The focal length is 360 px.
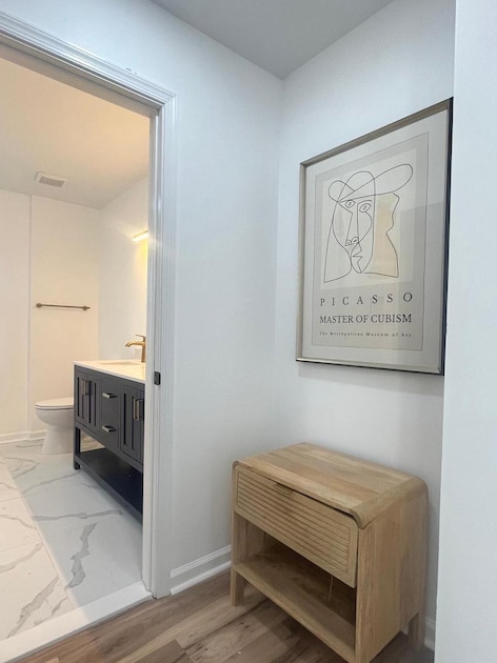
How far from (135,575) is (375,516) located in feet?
3.77

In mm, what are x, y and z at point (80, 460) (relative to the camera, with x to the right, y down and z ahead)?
(-1318, 1012, 2643)

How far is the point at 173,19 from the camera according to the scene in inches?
59.4

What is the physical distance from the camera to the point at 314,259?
5.64 feet

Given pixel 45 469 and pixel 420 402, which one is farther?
pixel 45 469

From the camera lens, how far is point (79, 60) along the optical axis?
1245 mm

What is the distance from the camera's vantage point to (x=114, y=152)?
261cm

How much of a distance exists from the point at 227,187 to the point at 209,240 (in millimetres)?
280

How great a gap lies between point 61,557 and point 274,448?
3.87ft

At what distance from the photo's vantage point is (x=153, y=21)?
4.75 feet

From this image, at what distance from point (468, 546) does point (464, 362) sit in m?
0.38

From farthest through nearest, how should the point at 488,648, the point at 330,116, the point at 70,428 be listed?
the point at 70,428 → the point at 330,116 → the point at 488,648

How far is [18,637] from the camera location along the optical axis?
46.5 inches

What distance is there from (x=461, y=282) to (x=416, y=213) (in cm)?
71

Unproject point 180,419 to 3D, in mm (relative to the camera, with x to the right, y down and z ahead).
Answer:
(-301, 386, 1518)

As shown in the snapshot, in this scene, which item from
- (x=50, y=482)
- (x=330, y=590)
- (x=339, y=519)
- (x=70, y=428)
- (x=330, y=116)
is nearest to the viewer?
(x=339, y=519)

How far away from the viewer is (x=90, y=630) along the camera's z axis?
4.12ft

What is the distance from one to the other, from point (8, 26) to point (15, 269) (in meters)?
2.78

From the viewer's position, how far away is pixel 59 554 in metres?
1.65

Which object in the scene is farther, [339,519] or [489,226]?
[339,519]

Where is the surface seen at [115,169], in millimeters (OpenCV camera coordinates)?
(-1110, -1322, 2911)

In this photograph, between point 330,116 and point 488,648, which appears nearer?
point 488,648

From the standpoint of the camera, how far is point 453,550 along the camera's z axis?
2.60ft
